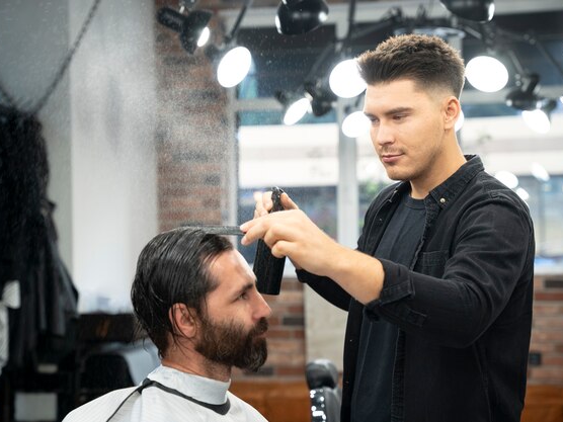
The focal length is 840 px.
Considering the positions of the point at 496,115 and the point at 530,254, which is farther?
the point at 496,115

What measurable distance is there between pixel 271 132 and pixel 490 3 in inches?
55.1

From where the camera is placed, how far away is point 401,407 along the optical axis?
1478mm

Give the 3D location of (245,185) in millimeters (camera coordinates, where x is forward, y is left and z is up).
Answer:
(3207, 138, 97)

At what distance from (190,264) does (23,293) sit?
4.93 feet

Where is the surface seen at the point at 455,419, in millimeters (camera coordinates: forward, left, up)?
(1459, -303, -364)

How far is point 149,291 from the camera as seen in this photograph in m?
1.55

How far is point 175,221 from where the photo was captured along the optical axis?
2.69m

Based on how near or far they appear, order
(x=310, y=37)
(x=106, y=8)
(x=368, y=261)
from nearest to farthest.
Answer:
(x=368, y=261) → (x=106, y=8) → (x=310, y=37)

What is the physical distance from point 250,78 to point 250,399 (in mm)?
1777

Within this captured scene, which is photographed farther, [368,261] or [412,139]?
[412,139]

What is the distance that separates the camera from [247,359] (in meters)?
1.56

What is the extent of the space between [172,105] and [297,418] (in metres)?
2.03

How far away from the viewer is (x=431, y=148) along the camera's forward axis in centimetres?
152

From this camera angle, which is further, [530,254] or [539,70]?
[539,70]

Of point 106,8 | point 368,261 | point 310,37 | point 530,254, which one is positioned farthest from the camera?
point 310,37

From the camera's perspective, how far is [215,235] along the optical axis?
157 centimetres

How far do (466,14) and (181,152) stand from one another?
932 millimetres

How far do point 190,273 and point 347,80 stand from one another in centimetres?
138

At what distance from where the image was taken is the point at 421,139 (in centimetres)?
150

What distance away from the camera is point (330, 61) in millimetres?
3636

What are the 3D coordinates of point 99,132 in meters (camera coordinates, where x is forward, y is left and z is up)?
(2.65, 0.58, 0.25)

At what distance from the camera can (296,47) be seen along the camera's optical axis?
3.54 metres
